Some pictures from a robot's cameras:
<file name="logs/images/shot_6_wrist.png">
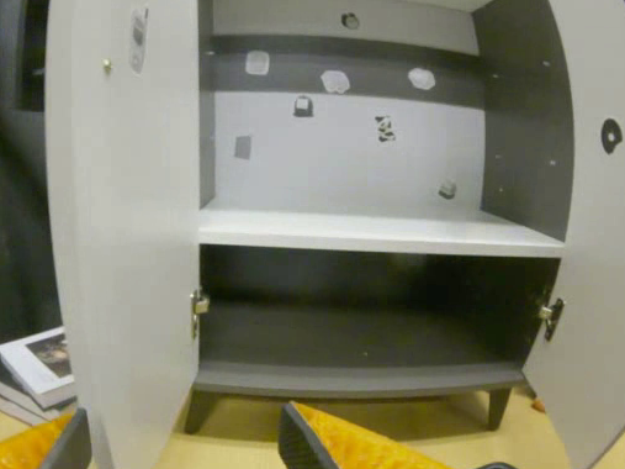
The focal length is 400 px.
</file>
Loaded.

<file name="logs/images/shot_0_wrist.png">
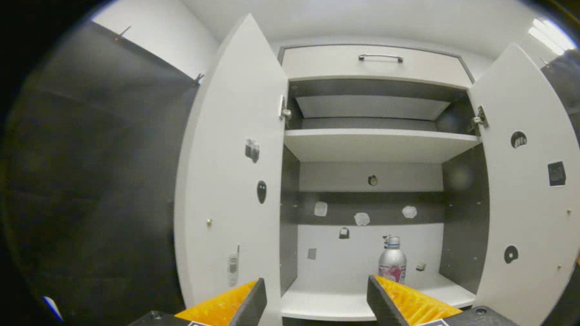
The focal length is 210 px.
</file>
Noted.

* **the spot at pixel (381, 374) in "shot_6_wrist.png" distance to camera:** 0.454 meters
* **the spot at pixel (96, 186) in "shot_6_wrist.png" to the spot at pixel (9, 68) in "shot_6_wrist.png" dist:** 0.919 meters
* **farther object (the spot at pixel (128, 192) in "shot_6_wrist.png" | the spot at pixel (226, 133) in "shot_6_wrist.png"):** the spot at pixel (226, 133) in "shot_6_wrist.png"
